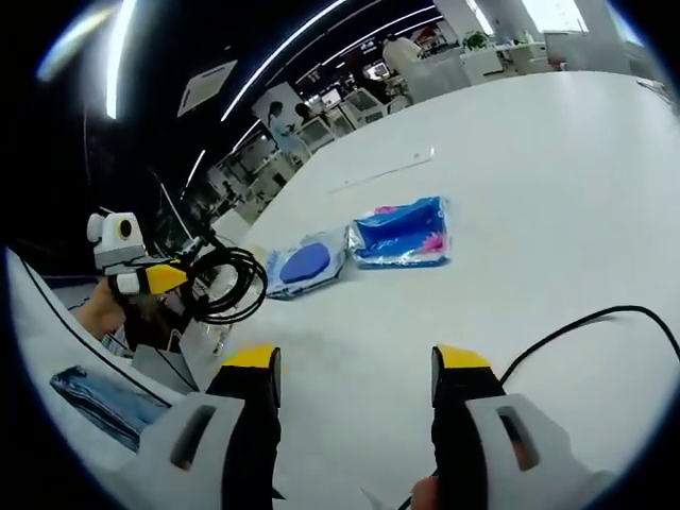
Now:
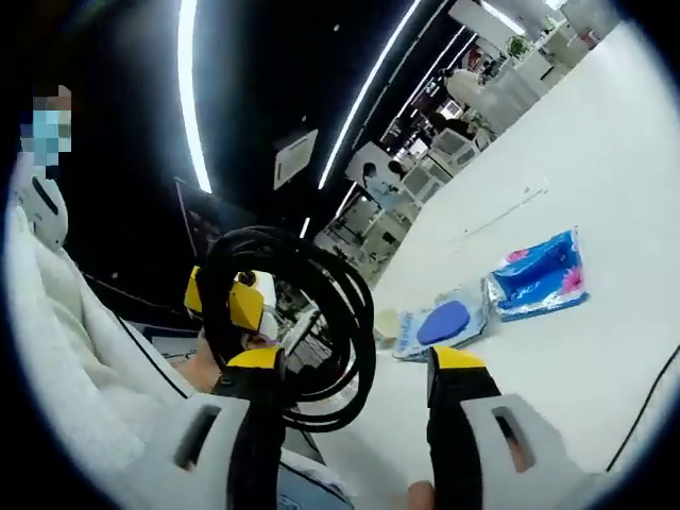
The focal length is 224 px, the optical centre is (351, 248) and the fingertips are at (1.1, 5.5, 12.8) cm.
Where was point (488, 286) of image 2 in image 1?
[349, 233]
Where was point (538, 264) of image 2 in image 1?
[401, 220]
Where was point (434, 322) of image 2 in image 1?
[296, 261]
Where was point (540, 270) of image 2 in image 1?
[403, 227]
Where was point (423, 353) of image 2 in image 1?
[284, 291]
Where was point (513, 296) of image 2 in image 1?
[373, 247]
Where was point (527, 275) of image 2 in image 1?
[389, 229]
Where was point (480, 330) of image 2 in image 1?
[336, 274]
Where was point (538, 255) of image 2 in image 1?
[402, 213]
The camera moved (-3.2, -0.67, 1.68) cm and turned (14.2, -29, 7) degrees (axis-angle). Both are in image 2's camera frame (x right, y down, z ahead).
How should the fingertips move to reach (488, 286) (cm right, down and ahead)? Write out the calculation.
Same point in image 1: (349, 233)
Lens distortion: too large to triangulate
Depth by eye ≈ 26.7 cm
Right of the camera ≈ 19.0 cm
Down from the camera ≈ 5.3 cm
Offset = (right, down, depth) − fingertips = (19.0, 5.3, 26.7) − (1.1, 5.5, 12.8) = (17.9, -0.2, 13.9) cm
Between the fingers? no
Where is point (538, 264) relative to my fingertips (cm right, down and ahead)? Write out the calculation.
Same point in image 1: (401, 220)
Lens distortion: too large to triangulate
Depth by eye ≈ 19.4 cm
Right of the camera ≈ 21.8 cm
Down from the camera ≈ 1.9 cm
Offset = (right, down, depth) − fingertips = (21.8, 1.9, 19.4) − (1.1, 5.5, 12.8) = (20.7, -3.6, 6.6) cm
Between the fingers? no
